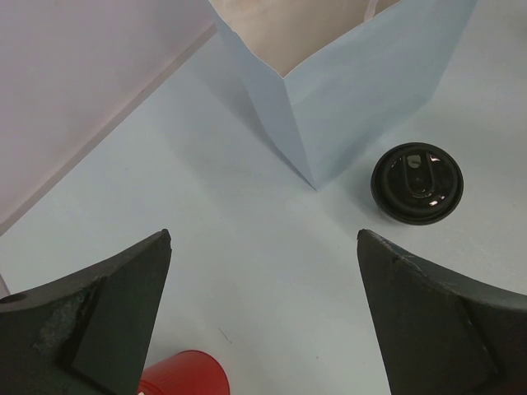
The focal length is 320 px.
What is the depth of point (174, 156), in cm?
51.6
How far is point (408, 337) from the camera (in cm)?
9.7
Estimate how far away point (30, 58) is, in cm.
42.0
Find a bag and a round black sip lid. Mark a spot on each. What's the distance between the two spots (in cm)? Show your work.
Bag: at (335, 70), depth ~ 23.2 cm
Round black sip lid: at (416, 178), depth ~ 33.0 cm
Gap across the image ~ 12.7 cm
Depth gap = 33.0 - 23.2 = 9.8 cm
Total distance = sqrt(gap across the image**2 + depth gap**2) = sqrt(12.7**2 + 9.8**2) = 16.0 cm
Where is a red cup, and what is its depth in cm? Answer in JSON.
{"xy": [189, 374], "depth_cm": 36.3}
